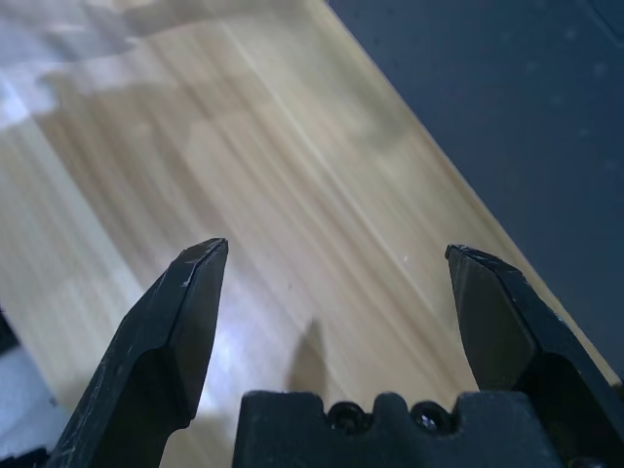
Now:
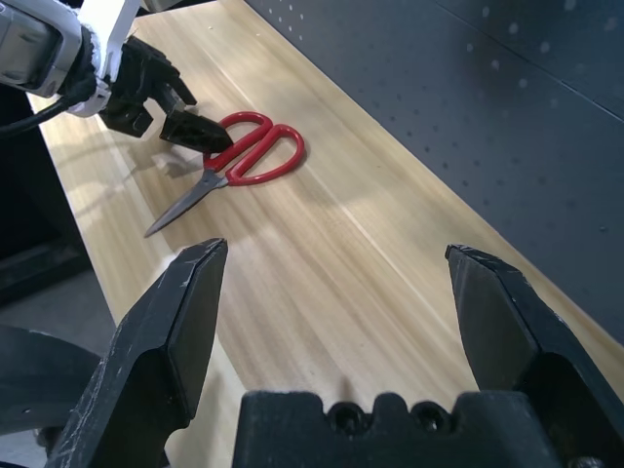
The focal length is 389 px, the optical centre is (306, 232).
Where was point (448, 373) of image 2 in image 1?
[313, 195]
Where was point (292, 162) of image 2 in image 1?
out of view
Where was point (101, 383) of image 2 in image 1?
on the gripper
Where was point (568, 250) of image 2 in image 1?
[440, 85]
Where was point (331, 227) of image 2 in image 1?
[199, 39]
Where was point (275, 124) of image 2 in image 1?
out of view
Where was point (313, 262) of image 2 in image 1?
[175, 74]
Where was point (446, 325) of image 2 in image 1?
[316, 150]
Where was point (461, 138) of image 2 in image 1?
out of view
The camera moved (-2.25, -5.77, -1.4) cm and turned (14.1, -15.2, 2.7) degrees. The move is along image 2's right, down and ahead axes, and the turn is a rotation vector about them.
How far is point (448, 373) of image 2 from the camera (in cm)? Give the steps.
Match in image 1: (313, 195)
Lens distortion: small
With the camera's turn undone = (313, 195) rotated by (-14.1, 15.2, -2.7) degrees = (421, 289)
Disparity in y = 289 − 373 = -84 px
Pixels from centre = 289 − 232 = 57 px
Depth = (focal length × move down − pixels from centre × move ahead) ÷ disparity = (389 × (-5.77) − 57 × (-1.4)) ÷ (-84) = (-2244.53 − (-79.8)) ÷ (-84) = -2164.73 ÷ (-84) = 25.8 cm
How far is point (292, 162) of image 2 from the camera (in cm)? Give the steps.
Match in image 1: out of view, so can't triangulate
Depth by eye ≈ 34.8 cm
